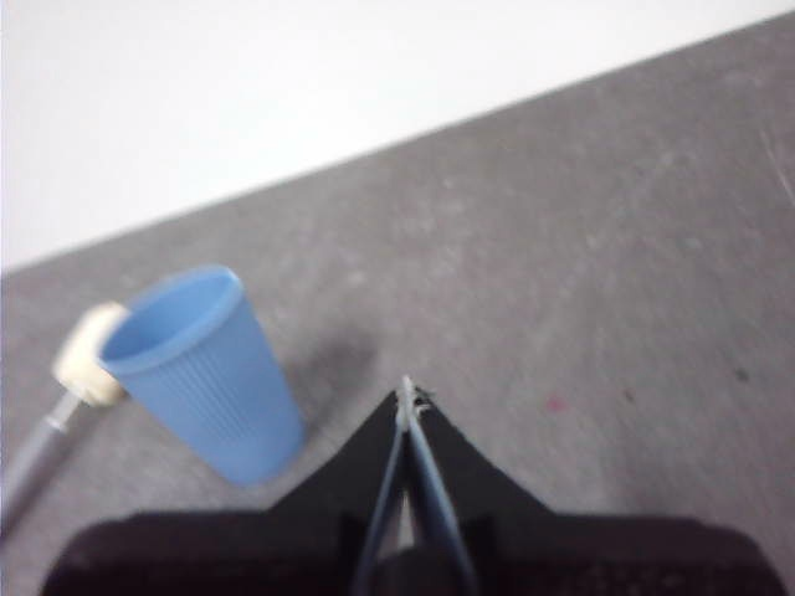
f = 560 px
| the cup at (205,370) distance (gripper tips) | 18 centimetres |
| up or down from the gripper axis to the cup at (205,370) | down |
